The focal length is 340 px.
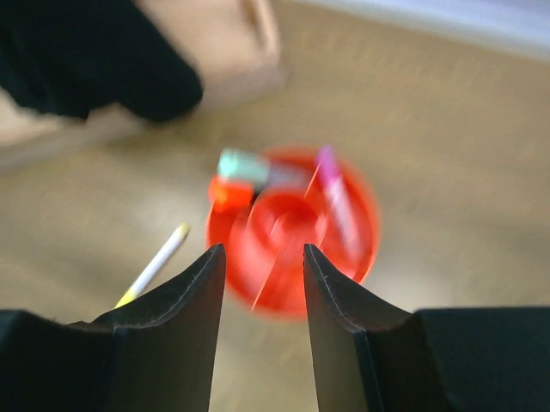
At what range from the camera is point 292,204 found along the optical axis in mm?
333

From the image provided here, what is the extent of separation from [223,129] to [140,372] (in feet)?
1.286

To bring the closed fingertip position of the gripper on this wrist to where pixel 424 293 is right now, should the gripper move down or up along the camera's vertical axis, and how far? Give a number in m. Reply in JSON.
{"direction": "down", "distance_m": 0.070}

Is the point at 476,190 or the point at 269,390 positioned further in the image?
the point at 476,190

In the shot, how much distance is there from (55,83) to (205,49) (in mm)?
201

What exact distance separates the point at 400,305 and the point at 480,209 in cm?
13.6

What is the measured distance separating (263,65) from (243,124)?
0.074 meters

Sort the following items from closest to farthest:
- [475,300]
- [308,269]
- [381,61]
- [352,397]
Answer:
[352,397], [308,269], [475,300], [381,61]

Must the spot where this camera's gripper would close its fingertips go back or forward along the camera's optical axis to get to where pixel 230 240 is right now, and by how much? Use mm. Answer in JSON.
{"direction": "forward", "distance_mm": 196}

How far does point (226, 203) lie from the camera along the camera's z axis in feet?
0.935

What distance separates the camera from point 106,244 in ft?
1.342

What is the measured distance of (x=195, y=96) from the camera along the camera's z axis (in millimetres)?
334

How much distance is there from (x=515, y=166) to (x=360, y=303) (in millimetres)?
382

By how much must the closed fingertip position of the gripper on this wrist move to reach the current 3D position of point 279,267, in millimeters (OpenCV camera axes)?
(8, 41, 196)

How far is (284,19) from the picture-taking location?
0.456 meters

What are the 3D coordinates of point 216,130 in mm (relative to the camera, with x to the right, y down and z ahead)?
(-78, -99, 428)

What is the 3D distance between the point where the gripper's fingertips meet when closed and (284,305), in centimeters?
20.1

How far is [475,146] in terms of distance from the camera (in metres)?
0.380

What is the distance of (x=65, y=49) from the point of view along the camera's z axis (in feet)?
0.773

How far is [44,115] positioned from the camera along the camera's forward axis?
1.322 feet

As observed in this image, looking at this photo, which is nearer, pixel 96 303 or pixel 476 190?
pixel 476 190

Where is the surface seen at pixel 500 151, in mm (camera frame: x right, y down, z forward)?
(250, -63, 375)

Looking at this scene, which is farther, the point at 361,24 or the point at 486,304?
the point at 361,24

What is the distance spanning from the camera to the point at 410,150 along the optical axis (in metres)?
0.388

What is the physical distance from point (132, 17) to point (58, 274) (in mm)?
316

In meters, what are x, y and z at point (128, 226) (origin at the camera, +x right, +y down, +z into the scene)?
(-0.182, 0.023, 0.411)

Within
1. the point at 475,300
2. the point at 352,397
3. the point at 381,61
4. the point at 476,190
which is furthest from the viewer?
the point at 381,61
